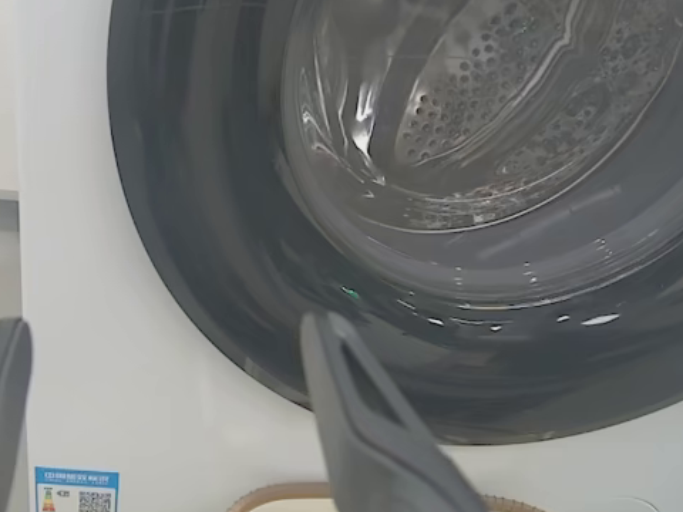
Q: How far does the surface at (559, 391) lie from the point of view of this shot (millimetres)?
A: 507 mm
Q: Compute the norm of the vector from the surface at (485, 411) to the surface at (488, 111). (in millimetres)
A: 194 mm
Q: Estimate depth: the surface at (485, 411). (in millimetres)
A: 502 mm
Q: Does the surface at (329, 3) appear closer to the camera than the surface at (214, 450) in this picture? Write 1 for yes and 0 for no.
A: 1
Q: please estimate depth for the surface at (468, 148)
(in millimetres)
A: 506 mm
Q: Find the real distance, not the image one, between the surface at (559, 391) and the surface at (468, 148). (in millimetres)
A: 166 mm
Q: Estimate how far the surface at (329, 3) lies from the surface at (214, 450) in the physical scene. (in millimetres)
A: 321 mm
